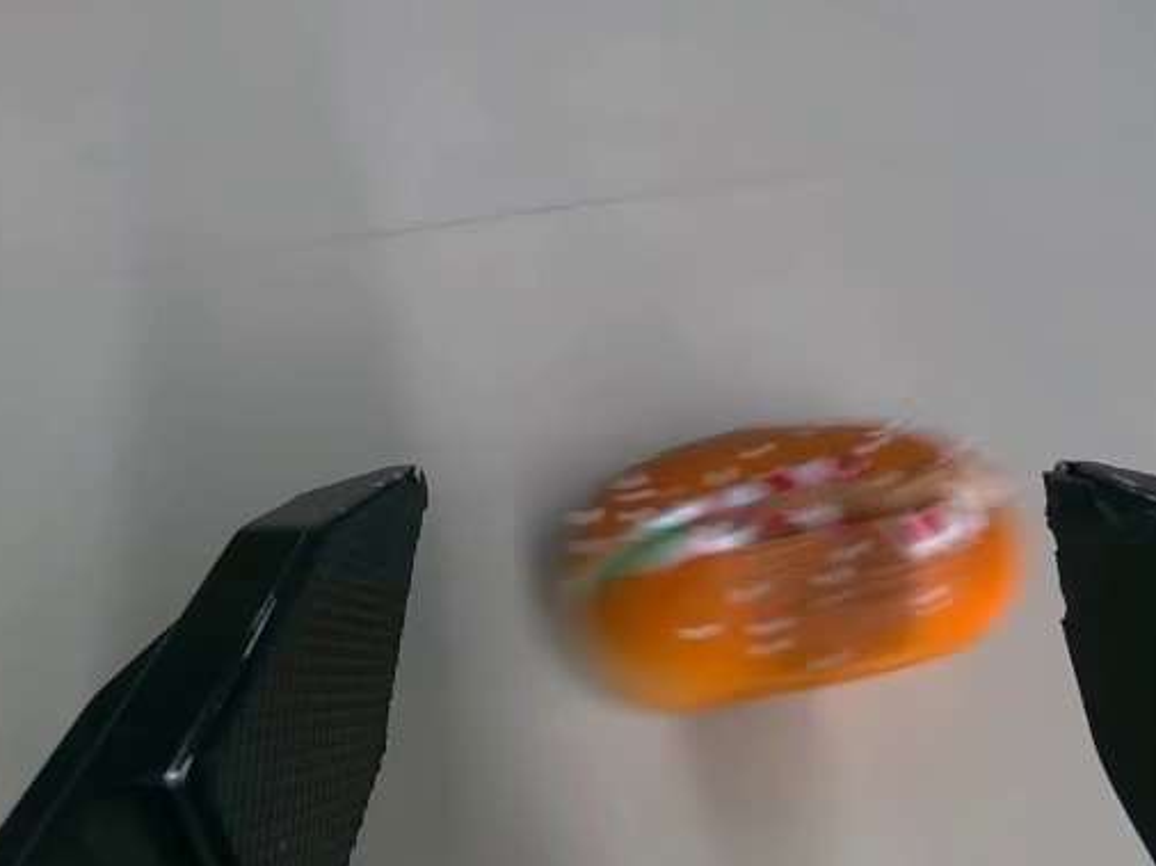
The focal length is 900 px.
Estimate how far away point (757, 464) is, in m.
0.15
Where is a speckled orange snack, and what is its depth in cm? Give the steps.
Position in the image: (755, 563)
Edge pixels: (566, 598), (1009, 515)
Apparent size = sqrt((1009 - 566)^2 + (598 - 515)^2) = 451 px
True size: about 7.8 cm
Depth = focal length * true size / apparent size = 900 * 7.8 / 451 = 15.6 cm
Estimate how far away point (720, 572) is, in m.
0.14
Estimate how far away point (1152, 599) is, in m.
0.08
